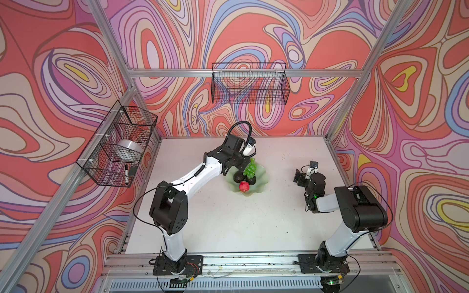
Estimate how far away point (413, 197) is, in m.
0.677
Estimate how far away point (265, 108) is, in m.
1.122
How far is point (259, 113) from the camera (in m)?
1.148
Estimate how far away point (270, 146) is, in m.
1.193
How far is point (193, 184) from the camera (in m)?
0.518
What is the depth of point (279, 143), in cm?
120.9
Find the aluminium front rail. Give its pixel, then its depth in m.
(269, 267), 0.748 m
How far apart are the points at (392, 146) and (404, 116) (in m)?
0.131
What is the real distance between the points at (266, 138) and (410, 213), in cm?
81.9
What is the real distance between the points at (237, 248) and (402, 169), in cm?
75.8
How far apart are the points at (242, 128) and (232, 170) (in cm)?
35.6
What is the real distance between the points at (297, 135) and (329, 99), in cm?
30.9
